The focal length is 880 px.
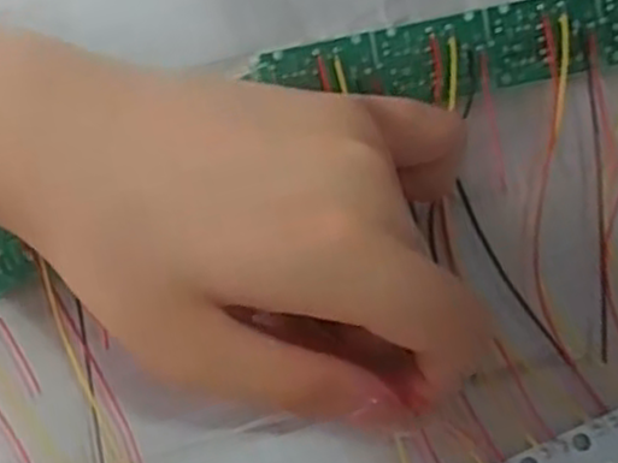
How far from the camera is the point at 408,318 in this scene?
0.684 ft

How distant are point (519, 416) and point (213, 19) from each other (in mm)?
162

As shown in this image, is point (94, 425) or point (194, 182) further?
point (94, 425)

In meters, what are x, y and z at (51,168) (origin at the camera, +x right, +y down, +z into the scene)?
(-0.061, -0.015, 0.206)

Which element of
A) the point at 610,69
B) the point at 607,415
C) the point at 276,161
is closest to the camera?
the point at 276,161

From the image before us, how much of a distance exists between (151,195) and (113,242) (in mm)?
16

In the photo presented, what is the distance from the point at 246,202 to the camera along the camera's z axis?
0.651ft

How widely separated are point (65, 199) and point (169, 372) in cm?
4.9

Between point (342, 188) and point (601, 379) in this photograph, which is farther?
point (601, 379)

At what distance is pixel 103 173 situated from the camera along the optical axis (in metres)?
0.205

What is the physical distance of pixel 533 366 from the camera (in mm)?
253

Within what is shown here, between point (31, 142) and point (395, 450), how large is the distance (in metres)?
0.128

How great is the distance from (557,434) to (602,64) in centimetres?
11.5

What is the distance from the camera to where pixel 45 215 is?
21.1 centimetres

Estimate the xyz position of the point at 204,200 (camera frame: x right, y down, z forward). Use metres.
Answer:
(-0.024, -0.007, 0.200)

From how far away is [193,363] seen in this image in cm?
21.4

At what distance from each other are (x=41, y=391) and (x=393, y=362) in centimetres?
10.1

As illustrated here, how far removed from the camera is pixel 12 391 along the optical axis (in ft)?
0.822

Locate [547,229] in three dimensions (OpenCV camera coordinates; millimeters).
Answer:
(71, -1, 264)

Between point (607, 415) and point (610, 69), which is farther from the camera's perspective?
point (610, 69)

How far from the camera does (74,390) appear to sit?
0.250 meters

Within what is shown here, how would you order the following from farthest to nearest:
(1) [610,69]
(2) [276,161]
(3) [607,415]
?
(1) [610,69] → (3) [607,415] → (2) [276,161]

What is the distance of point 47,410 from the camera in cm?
24.9
